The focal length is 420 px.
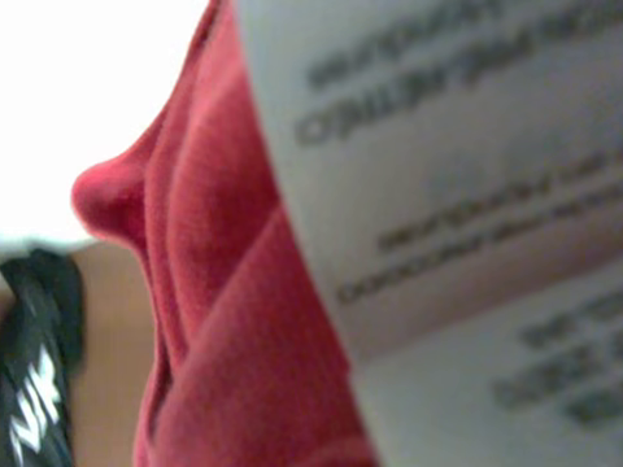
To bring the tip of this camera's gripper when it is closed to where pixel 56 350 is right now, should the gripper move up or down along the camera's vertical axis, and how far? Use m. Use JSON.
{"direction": "down", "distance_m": 0.147}

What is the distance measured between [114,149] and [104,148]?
10 mm

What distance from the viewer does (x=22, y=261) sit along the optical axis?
722mm

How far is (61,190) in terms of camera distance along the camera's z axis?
1.789 ft

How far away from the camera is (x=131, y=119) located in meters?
0.388

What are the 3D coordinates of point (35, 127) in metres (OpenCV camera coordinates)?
(-0.267, -0.102, 0.391)

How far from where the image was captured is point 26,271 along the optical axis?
2.318 feet

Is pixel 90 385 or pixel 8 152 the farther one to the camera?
pixel 90 385

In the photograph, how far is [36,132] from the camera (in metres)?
0.399

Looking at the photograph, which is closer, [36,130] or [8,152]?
[36,130]

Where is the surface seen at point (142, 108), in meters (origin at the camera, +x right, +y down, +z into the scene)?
(-0.152, -0.113, 0.370)

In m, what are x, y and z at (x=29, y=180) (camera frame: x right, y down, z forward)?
(-0.355, -0.066, 0.508)

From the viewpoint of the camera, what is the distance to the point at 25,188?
529 millimetres

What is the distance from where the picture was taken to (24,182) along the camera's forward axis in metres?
0.511

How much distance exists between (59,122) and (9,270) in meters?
0.515

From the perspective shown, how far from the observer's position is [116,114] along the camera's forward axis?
0.377m

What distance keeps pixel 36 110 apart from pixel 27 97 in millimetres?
21

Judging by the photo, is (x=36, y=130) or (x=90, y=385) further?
(x=90, y=385)

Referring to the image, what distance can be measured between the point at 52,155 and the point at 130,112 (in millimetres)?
143

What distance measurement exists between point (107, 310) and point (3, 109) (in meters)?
0.332

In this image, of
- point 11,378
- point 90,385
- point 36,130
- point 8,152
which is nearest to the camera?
point 36,130

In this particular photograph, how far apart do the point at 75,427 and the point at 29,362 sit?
0.152m

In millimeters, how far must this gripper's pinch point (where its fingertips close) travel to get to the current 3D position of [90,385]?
616

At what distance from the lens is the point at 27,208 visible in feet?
1.963

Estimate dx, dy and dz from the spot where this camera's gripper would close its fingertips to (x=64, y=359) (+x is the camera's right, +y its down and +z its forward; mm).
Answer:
(-375, 160, 529)

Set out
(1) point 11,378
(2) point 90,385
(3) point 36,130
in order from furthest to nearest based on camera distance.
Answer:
(1) point 11,378 → (2) point 90,385 → (3) point 36,130
